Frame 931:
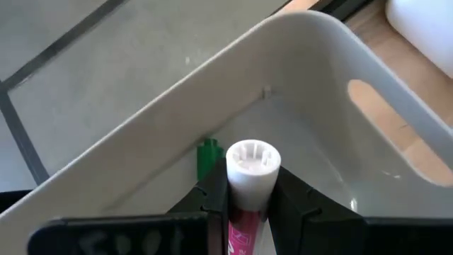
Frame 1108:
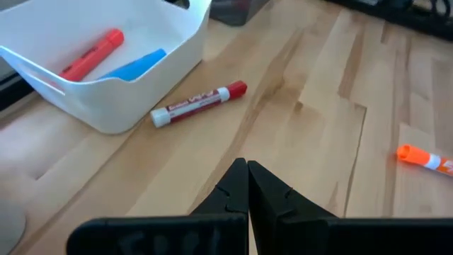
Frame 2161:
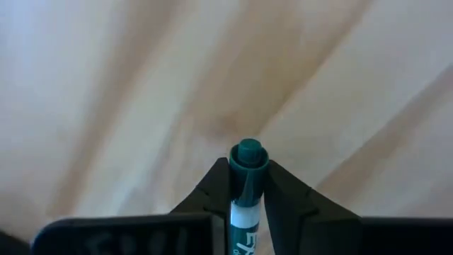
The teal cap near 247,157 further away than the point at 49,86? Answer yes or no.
no
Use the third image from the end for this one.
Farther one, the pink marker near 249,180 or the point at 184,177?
The point at 184,177, it's more distant.
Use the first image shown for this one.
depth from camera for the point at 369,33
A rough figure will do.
The camera is 0.17 m from the point at 369,33.
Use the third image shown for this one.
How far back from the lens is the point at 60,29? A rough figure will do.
0.11 m, roughly.
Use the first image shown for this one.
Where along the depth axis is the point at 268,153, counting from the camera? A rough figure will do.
Close to 0.08 m.
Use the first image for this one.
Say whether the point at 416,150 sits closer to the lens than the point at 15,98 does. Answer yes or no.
yes
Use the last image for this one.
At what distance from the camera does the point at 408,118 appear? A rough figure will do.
I'd estimate 0.10 m.
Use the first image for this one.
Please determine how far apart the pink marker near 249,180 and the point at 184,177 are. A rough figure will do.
Just about 0.10 m.
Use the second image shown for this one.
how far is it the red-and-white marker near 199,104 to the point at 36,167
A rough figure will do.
They're about 0.17 m apart.
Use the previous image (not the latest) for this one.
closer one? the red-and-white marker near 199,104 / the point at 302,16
The nearer one is the red-and-white marker near 199,104.
